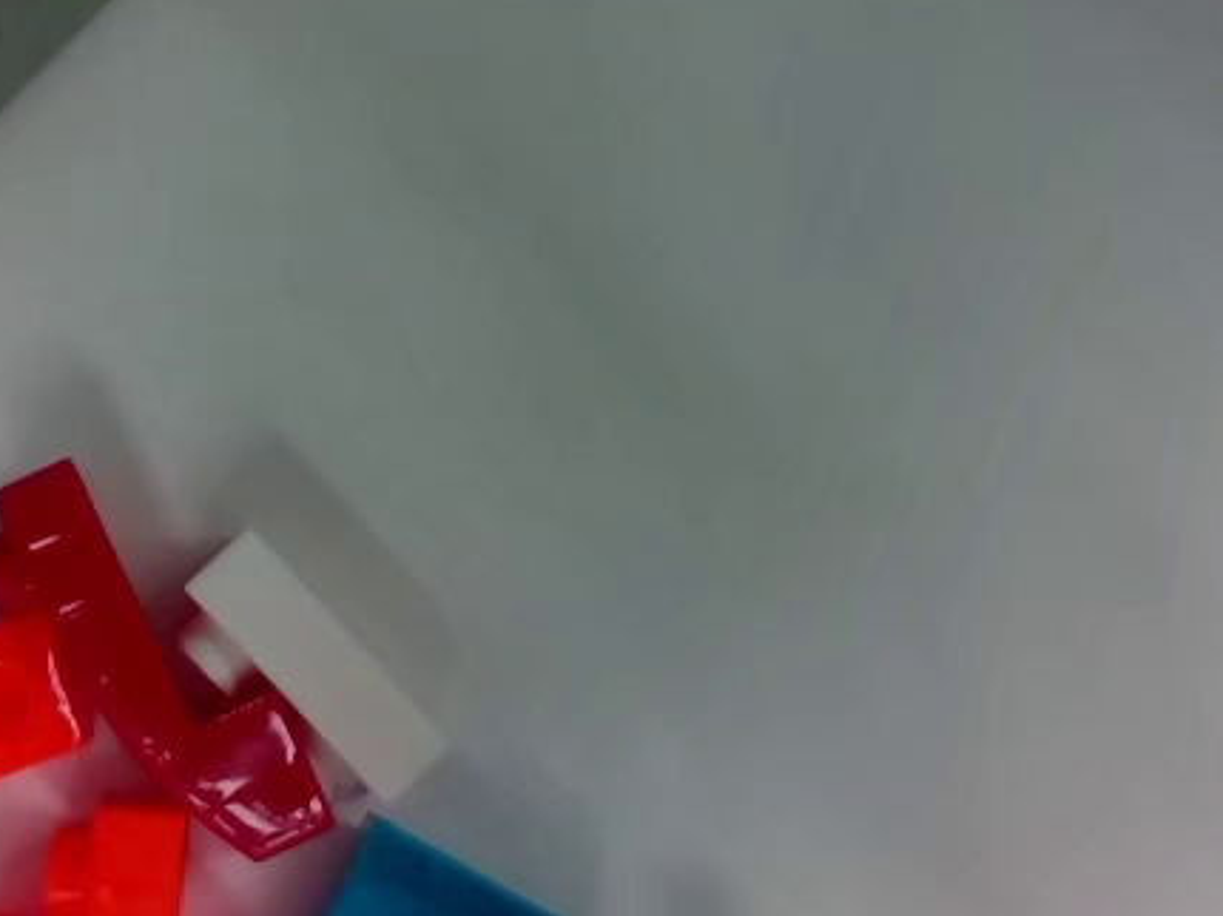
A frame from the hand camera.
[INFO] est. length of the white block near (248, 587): 0.03 m
